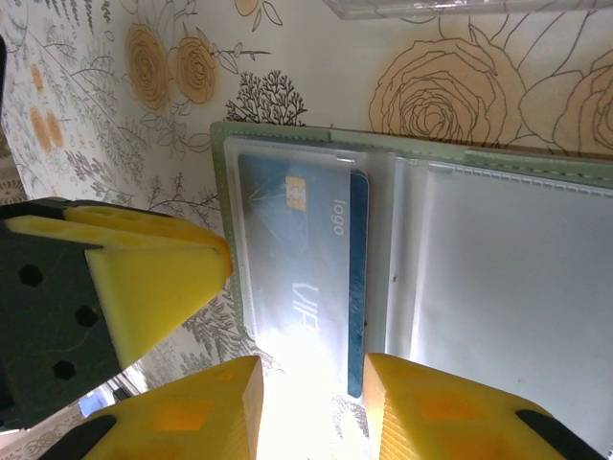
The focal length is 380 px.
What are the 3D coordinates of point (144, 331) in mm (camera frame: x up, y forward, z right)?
(-29, 107, -48)

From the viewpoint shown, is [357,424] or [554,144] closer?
[554,144]

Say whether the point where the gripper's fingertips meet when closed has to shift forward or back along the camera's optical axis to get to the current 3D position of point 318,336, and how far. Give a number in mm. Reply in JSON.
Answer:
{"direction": "forward", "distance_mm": 46}

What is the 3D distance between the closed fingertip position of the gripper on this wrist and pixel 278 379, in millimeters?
110

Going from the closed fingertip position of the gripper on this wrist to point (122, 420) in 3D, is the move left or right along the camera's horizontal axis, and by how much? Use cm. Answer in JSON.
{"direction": "left", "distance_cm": 3.3}

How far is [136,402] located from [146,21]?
6.49 inches

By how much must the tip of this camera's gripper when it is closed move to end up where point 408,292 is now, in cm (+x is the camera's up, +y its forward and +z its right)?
(1.7, 1.7, 2.8)

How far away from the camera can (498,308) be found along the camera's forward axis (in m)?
0.095

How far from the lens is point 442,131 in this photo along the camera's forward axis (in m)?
0.096

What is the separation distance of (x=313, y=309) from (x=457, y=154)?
0.239ft

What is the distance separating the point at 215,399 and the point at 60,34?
0.867 ft

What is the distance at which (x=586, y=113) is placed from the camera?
0.076m

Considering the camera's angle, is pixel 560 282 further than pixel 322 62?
No

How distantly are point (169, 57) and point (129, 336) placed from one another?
12.3 centimetres

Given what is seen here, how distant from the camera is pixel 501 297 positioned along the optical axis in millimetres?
94

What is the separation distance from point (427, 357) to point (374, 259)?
0.036 meters

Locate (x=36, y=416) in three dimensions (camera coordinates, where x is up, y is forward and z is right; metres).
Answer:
(-0.053, 0.105, -0.077)

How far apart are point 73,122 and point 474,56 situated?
0.279 meters

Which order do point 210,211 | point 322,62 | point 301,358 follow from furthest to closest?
point 210,211
point 301,358
point 322,62

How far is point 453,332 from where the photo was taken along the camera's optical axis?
10.6 centimetres

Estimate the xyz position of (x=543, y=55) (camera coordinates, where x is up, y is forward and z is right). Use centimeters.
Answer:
(3.6, 7.7, 4.9)

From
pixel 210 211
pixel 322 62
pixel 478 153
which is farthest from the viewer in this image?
pixel 210 211

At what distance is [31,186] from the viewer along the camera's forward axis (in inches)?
16.60

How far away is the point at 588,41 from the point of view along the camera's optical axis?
2.83 inches

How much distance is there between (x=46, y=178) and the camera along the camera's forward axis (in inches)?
14.45

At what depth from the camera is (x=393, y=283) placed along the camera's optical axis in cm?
11.2

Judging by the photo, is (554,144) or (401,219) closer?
(554,144)
